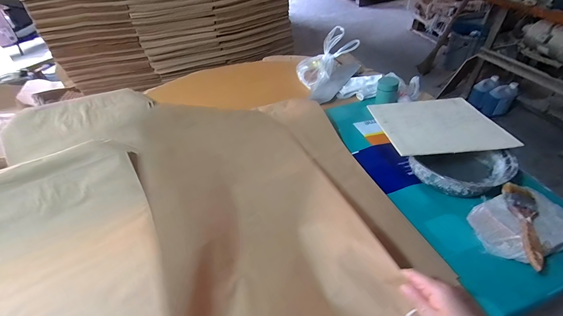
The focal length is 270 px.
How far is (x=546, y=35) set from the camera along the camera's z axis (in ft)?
4.772

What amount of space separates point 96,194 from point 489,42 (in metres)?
2.865

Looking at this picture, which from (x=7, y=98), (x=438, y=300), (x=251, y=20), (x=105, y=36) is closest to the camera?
(x=438, y=300)

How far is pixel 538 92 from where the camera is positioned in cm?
171.1

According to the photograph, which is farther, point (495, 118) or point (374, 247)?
point (495, 118)

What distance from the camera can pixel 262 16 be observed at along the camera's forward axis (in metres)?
1.378

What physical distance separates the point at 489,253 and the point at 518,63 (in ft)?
5.821

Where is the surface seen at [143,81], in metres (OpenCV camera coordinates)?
(-0.702, -0.388, 1.361)

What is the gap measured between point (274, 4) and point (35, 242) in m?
1.346

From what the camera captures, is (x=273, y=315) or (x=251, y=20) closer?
(x=273, y=315)

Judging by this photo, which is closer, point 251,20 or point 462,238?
point 462,238

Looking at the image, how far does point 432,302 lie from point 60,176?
2.357 ft

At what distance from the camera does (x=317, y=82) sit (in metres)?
1.034

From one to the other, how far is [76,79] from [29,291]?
3.743 ft

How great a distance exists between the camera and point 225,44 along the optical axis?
1409 mm

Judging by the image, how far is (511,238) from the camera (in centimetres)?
48.1

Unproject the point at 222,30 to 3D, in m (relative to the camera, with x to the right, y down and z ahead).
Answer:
(-0.299, -0.647, 1.360)

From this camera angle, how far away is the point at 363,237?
442 millimetres

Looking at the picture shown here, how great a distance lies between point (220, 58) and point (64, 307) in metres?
1.286

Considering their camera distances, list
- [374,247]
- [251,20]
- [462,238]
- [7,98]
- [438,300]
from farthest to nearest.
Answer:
1. [7,98]
2. [251,20]
3. [462,238]
4. [374,247]
5. [438,300]

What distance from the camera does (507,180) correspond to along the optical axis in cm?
54.0

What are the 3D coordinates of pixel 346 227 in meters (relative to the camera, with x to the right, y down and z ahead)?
(0.113, 0.121, 0.469)

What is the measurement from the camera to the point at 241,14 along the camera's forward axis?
134.2cm
